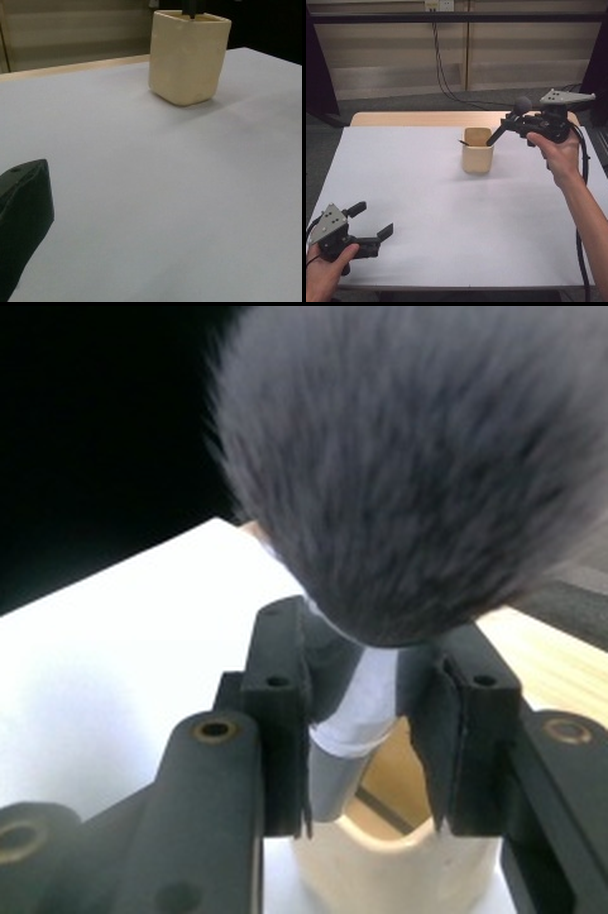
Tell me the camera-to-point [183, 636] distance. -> approx. 46.9cm
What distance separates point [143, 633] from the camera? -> approx. 47.8cm
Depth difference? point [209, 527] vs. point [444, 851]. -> approx. 41.7cm
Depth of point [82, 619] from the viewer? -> approx. 50.7cm
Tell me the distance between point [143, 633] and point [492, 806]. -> approx. 43.2cm
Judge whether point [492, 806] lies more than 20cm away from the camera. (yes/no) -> no
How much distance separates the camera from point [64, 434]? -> approx. 86.0cm
